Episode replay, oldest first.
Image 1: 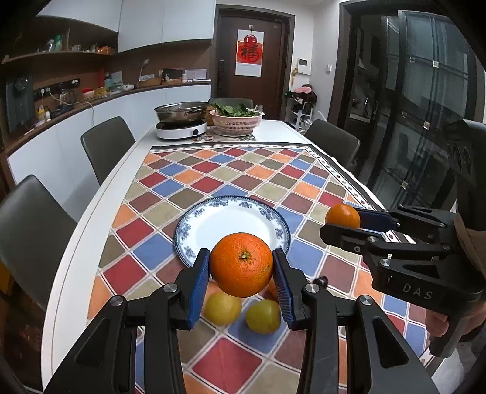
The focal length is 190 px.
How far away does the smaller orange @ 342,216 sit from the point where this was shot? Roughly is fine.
about 5 inches
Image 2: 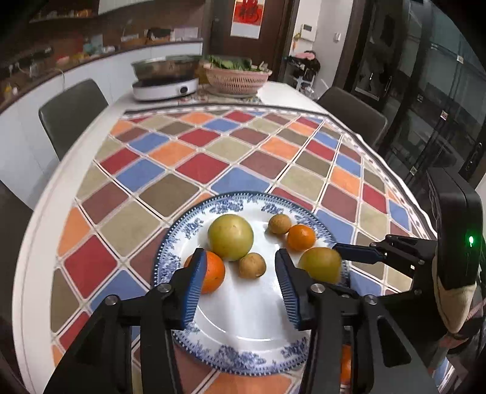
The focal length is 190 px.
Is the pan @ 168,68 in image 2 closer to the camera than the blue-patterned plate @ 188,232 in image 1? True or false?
false
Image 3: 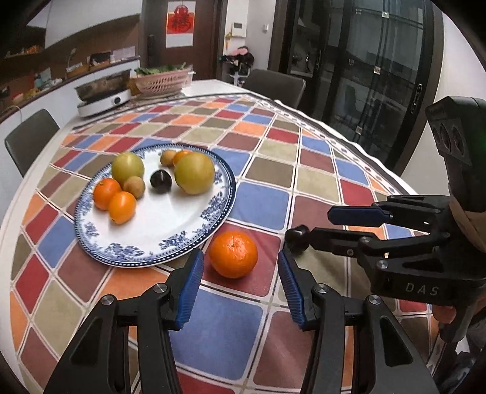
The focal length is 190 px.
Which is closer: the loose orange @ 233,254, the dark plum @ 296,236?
the loose orange
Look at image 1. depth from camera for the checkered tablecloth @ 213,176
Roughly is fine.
about 21 inches
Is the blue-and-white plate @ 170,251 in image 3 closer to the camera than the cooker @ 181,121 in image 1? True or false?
true
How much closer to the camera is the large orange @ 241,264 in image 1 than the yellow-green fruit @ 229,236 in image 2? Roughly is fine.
3 inches
